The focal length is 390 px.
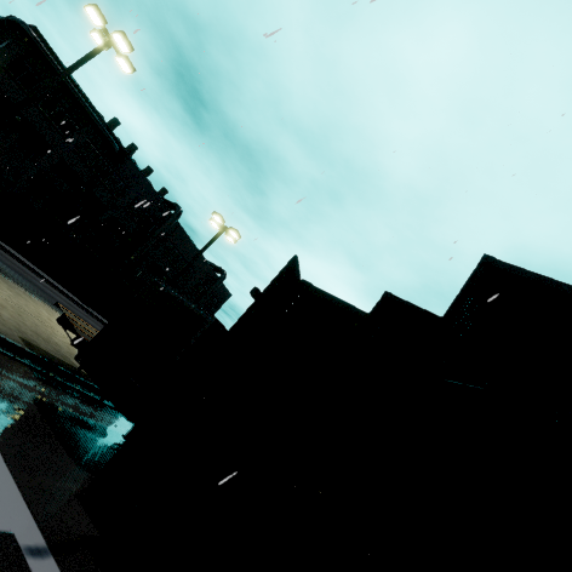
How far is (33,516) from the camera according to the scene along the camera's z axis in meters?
5.42

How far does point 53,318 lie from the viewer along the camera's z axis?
19759 millimetres

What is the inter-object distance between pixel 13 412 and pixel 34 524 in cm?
334

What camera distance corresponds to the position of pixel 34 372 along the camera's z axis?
433 inches

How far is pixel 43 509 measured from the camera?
576cm

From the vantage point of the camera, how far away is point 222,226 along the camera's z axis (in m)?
23.1

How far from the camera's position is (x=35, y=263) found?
3970cm

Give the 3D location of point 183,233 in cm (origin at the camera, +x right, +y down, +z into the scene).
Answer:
(-1364, -702, 5189)

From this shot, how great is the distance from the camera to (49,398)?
33.1 feet

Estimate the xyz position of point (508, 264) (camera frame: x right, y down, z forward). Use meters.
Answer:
(4.33, -0.41, 7.53)

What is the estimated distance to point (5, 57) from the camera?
31.5 metres

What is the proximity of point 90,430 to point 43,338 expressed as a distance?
5.61 m

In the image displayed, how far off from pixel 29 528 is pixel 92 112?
40128 mm

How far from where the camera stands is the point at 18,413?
7.97 metres

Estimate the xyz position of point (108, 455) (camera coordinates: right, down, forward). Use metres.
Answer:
(-4.42, 4.22, 9.67)
